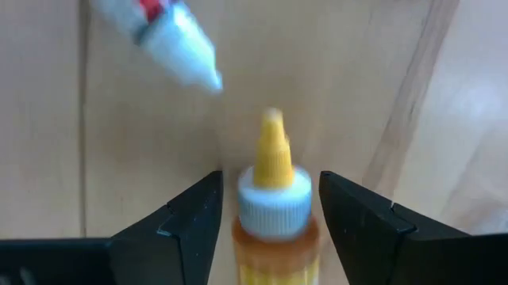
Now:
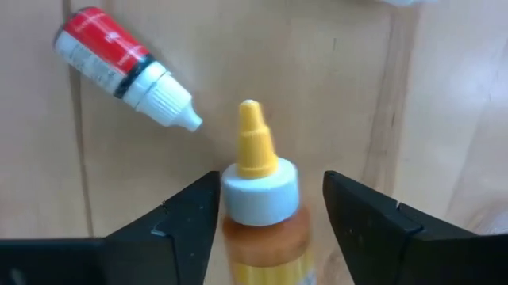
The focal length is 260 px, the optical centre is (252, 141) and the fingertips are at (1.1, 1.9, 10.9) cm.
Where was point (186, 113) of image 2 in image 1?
[208, 71]
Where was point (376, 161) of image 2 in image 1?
[385, 156]
